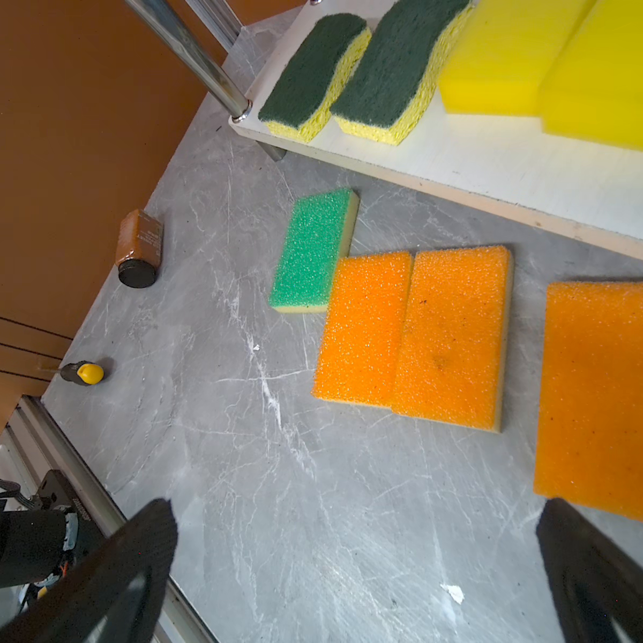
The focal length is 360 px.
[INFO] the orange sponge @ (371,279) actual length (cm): 11.2
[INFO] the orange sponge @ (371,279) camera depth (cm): 29.3
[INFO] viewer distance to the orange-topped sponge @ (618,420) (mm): 183
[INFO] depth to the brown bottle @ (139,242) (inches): 19.6
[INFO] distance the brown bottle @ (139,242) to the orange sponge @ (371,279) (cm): 38.2
